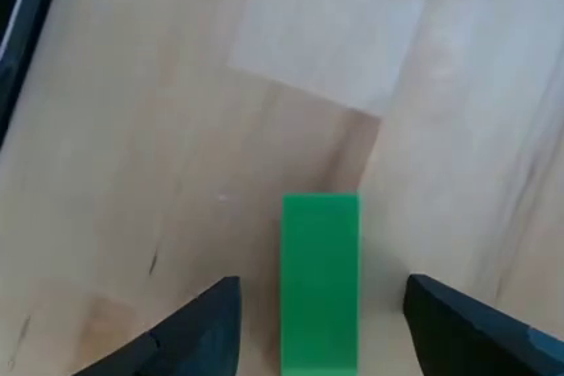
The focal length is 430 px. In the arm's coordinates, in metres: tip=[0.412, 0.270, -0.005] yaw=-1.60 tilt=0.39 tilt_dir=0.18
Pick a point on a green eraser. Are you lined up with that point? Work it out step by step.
Green eraser: at (321, 288)
Spot straight below the gripper: (331, 294)
Error right in the picture ≈ -0.002 m
Error up in the picture ≈ 0.002 m
Picture right, in the arm's axes = (cos(yaw), sin(yaw)) = (cos(-1.60), sin(-1.60)) = (-0.029, -1.000)
Picture up, in the arm's axes = (-sin(yaw), cos(yaw)) = (1.000, -0.029)
Move = error right × picture right + error up × picture up = -0.002 × (-0.029, -1.000) + 0.002 × (1.000, -0.029) = (0.002, 0.002) m
New position = tip + move = (0.412, 0.270) + (0.002, 0.002) = (0.414, 0.272) m
Length of the move = √(0.002² + 0.002²) = 0.003 m
Lined up (within 0.02 m)? 0.003 < 0.02, so yes
